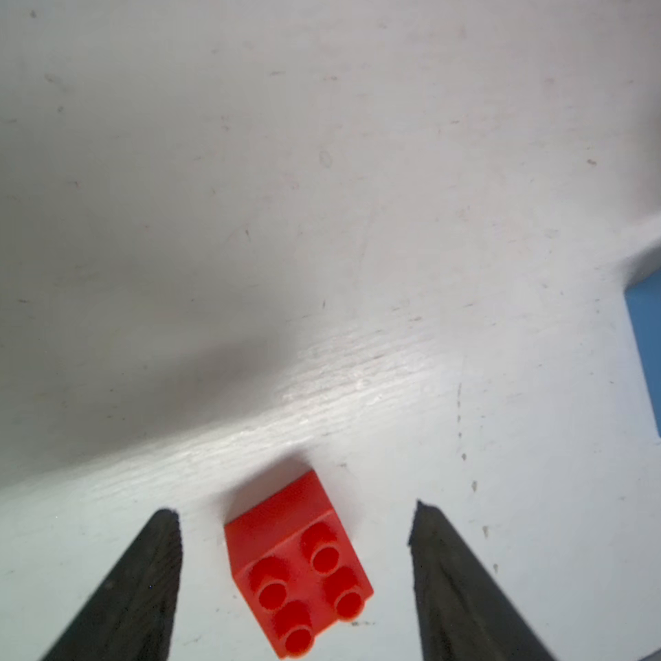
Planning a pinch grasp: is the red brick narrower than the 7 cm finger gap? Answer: yes
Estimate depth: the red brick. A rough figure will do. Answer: 13 cm
